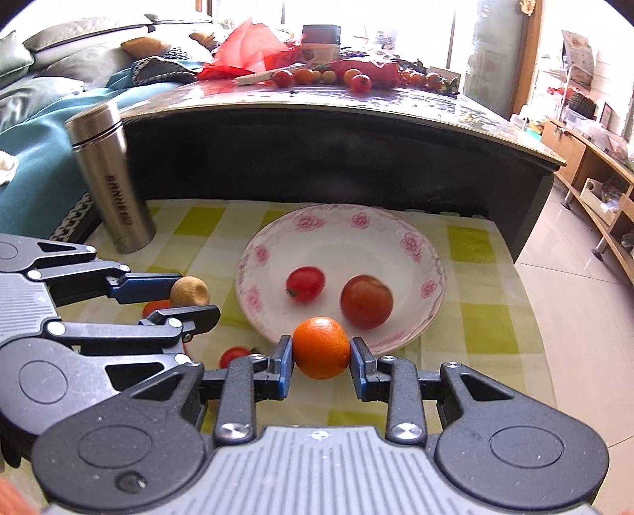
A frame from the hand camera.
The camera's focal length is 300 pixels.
Q1. Which way, up or down in the image, would the red bag at (252, 49) have to slide to end up at the round brown fruit at (366, 299)?
A1. down

Q2. So in this shot, is the shiny metal bottle right or left of the big red tomato at (304, 283)?
A2. left

Q3. Taking the red bag at (252, 49) as the reference point, is the round brown fruit at (366, 299) to the right or to the left in the picture?
A3. right

Q4. Picture-wise, is the shiny metal bottle up or down from the round brown fruit at (366, 299)?
A4. up

